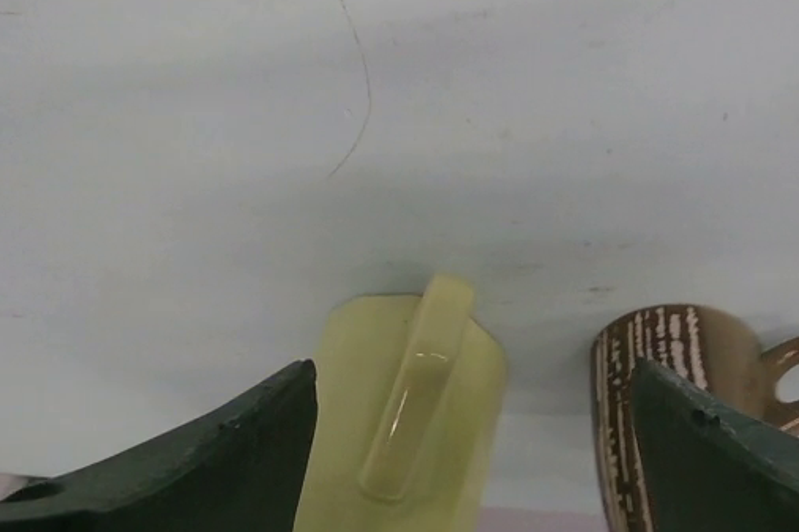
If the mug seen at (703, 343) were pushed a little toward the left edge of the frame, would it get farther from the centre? no
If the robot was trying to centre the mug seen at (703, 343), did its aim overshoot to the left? yes
